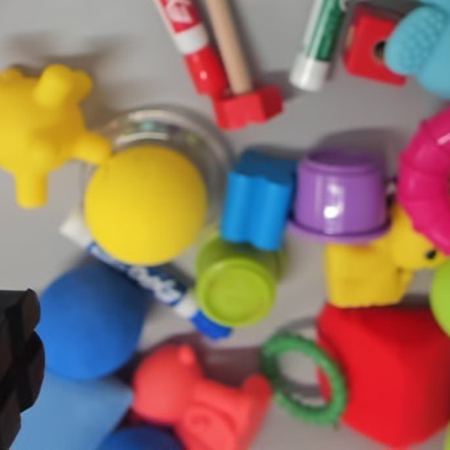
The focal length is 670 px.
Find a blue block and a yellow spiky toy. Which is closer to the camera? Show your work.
Blue block: pixel (259, 199), depth ≈ 36.1 cm
Yellow spiky toy: pixel (25, 127), depth ≈ 32.3 cm
Comparison: 32.3 < 36.1
Closer: yellow spiky toy
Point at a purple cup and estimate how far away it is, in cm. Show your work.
Position in the image: (341, 193)
Edge pixels: (296, 193), (384, 193)
Span in the image = 384 − 296 = 88 px
Physical span ≈ 4.7 cm
Distance = focal length × physical span ÷ span in the image = 670 × 4.7 ÷ 88 = 35.8 cm
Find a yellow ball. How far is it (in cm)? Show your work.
Position in the image: (147, 203)
Edge pixels: (103, 246), (189, 160)
Span in the image = √((189 − 103)² + (246 − 160)²) = 122 px
Physical span ≈ 6.1 cm
Distance = focal length × physical span ÷ span in the image = 670 × 6.1 ÷ 122 = 33.5 cm
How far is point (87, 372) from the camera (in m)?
0.376
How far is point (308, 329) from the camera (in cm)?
43.5
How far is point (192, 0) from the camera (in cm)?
34.8
